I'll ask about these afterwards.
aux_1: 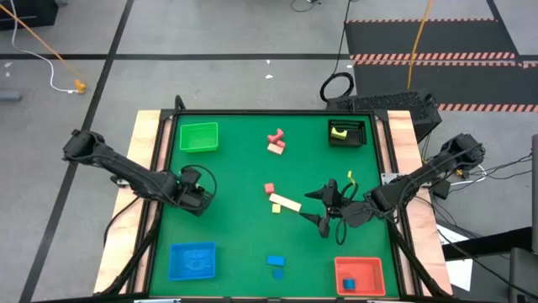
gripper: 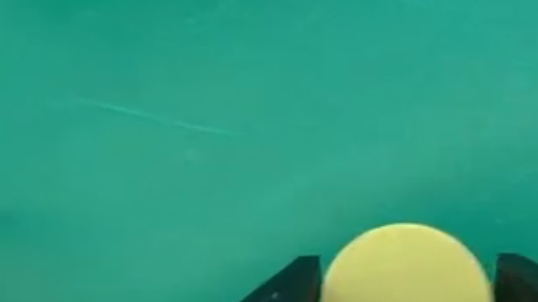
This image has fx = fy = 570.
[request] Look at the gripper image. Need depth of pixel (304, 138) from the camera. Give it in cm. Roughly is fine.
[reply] 16 cm
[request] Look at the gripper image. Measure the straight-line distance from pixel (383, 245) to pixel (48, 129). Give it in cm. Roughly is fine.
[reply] 12 cm
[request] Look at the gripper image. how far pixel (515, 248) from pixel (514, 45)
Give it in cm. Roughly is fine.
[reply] 6 cm
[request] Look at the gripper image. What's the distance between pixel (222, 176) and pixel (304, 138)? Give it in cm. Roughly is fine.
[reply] 3 cm
